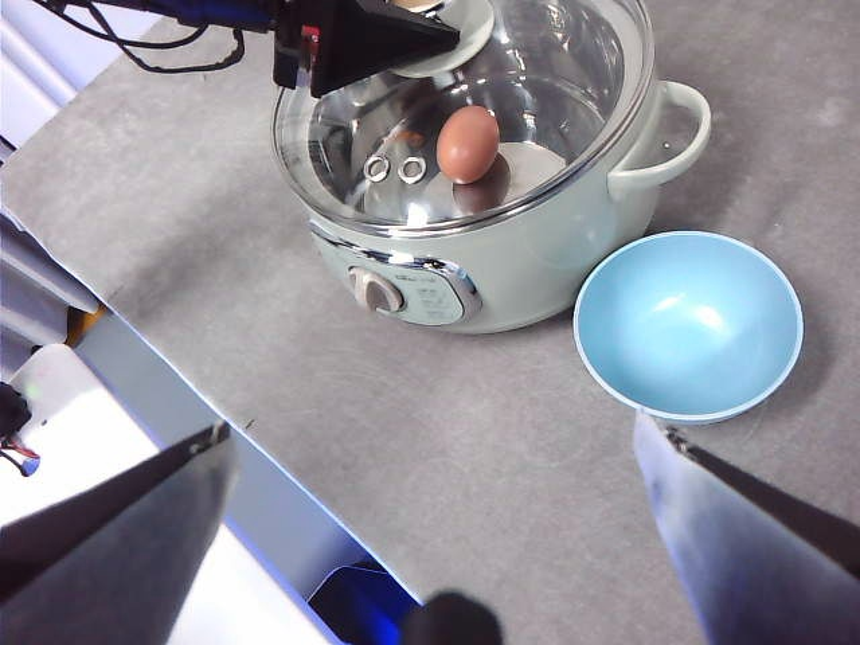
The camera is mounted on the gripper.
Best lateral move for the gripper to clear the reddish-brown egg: left.
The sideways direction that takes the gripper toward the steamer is right.
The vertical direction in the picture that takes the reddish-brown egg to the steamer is down.
